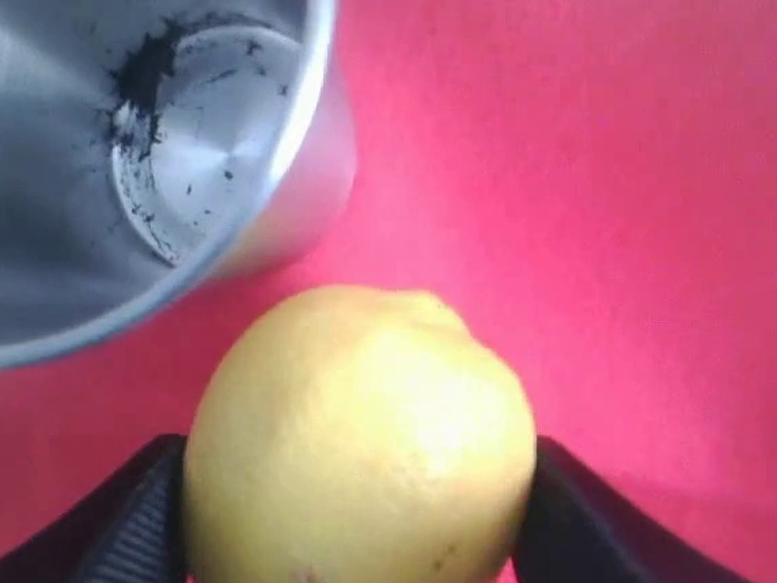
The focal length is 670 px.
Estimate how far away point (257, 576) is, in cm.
9.1
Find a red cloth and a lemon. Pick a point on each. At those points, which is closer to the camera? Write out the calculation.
Red cloth: at (575, 173), depth ≈ 13.2 cm
Lemon: at (360, 455), depth ≈ 8.9 cm
Depths: 8.9 < 13.2
Closer: lemon
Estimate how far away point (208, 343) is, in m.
0.146
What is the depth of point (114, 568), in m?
0.083
